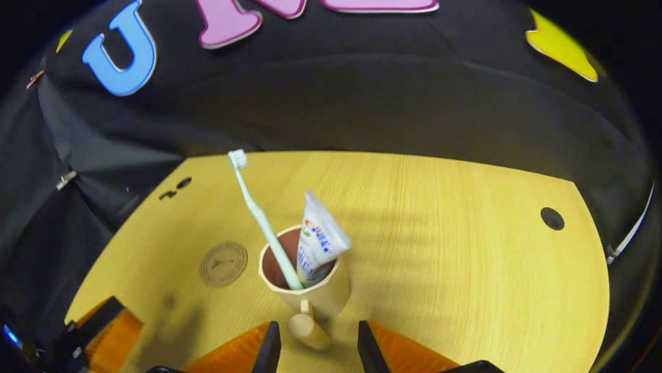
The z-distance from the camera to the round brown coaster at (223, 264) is 31 cm.
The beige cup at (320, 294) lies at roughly 17 cm from the camera.
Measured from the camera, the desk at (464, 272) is 23 cm away.
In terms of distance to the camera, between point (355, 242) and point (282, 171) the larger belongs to point (282, 171).
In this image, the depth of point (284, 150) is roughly 54 cm.
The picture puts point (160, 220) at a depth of 46 cm.
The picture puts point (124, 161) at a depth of 59 cm.
